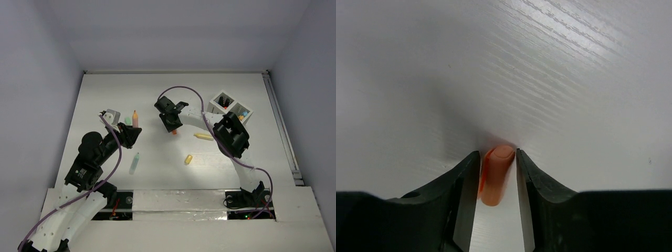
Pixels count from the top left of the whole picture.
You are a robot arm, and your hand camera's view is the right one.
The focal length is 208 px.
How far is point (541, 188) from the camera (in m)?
0.079
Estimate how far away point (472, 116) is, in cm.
13.9
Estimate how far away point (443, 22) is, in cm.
11.3
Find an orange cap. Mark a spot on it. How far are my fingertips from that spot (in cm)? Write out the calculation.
Where the fingertips would meet: pixel (497, 154), depth ~ 14.9 cm
Orange cap: pixel (496, 181), depth ~ 14.6 cm
Ahead = object depth - fingertip depth = 14.6 - 14.9 = -0.3 cm
Right of the fingertips ~ -0.1 cm
Down from the fingertips ~ 1.9 cm
Straight-line distance = sqrt(ahead**2 + right**2 + down**2) = sqrt((-0.3)**2 + (-0.1)**2 + 1.9**2) = 1.9 cm
